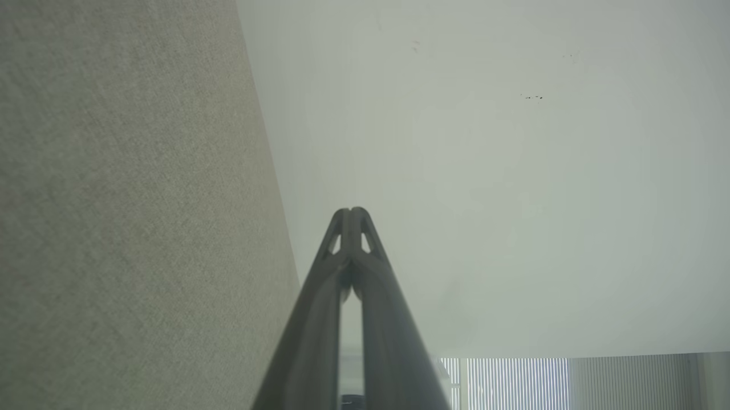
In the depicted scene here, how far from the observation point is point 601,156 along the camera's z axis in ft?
2.014

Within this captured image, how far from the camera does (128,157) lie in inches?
5.91

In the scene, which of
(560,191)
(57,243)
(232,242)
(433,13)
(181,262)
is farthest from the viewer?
(560,191)

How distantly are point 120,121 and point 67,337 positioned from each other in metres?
0.109

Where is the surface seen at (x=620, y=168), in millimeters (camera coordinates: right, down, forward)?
(582, -66, 612)

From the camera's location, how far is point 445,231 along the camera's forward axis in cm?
74.3

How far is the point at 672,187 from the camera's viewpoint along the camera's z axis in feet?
2.010

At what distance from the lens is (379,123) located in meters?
0.598

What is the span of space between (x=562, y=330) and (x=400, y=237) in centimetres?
65.2

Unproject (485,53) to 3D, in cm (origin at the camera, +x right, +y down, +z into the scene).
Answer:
(22.6, -26.8, 51.4)

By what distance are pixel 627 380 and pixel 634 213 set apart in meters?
0.759

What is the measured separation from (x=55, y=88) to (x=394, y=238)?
2.372ft

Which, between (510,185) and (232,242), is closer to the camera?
(232,242)

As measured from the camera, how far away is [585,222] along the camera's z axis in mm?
687

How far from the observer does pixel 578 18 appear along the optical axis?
0.473m

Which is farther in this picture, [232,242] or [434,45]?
[434,45]

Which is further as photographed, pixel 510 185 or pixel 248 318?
pixel 510 185

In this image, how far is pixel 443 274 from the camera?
2.617 feet

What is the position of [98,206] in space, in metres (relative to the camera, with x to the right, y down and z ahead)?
(-0.132, 0.005, 0.134)

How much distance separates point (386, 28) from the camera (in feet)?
1.630

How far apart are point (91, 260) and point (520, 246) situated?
84.3 centimetres

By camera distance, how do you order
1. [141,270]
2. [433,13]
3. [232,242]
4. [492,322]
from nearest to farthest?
[141,270] < [232,242] < [433,13] < [492,322]

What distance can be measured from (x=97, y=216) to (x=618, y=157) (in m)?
0.852
